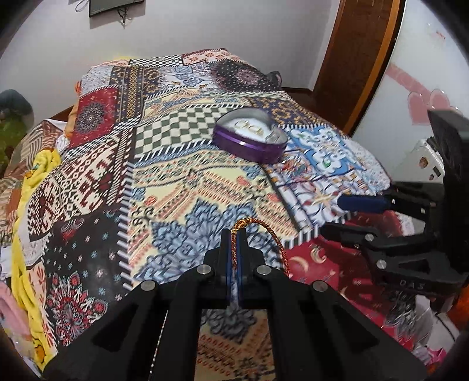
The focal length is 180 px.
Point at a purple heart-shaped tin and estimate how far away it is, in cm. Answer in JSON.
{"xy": [249, 140], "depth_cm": 21.4}
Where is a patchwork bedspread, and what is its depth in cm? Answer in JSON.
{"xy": [181, 181], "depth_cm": 20.5}
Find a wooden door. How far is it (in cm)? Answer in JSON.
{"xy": [360, 58], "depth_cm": 109.1}
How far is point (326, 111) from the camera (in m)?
1.79
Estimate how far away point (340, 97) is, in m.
1.53
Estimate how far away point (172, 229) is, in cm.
16.5
